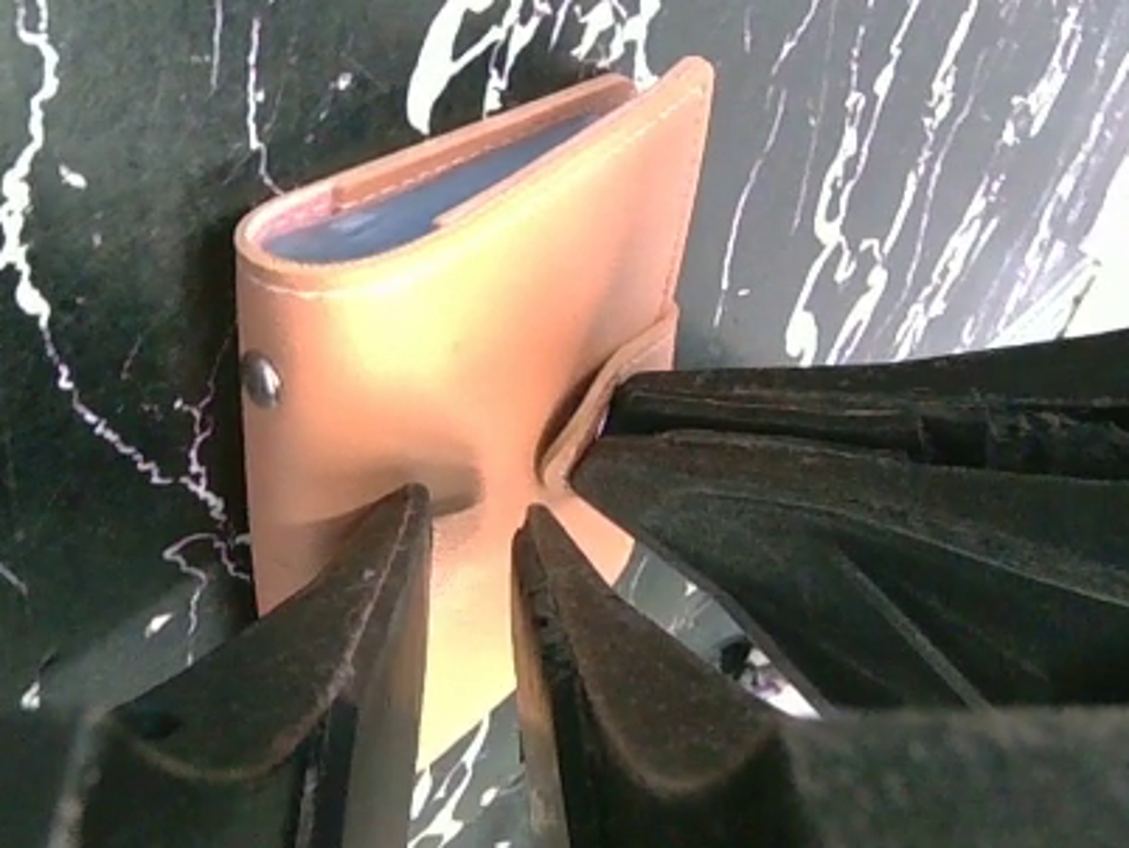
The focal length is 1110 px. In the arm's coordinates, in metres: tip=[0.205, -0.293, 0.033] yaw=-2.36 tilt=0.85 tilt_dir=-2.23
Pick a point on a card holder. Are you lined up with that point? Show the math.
Card holder: pixel (450, 301)
Spot straight below the gripper: (451, 509)
Gap right in the image ≈ 0.001 m
Gap up in the image ≈ 0.037 m
Image right, in the arm's axes = (cos(yaw), sin(yaw)) = (cos(-2.36), sin(-2.36)) = (-0.710, -0.704)
Image up, in the arm's axes = (-sin(yaw), cos(yaw)) = (0.704, -0.710)
Move = gap right · image right + gap up · image up = 0.001 · (-0.710, -0.704) + 0.037 · (0.704, -0.710) = (0.025, -0.027) m
Goal = tip + move = (0.205, -0.293) + (0.025, -0.027) = (0.230, -0.320) m
Length of the move = √(0.025² + (-0.027)²) = 0.037 m
Lined up (within 0.02 m)? 0.037 ≥ 0.02, so no
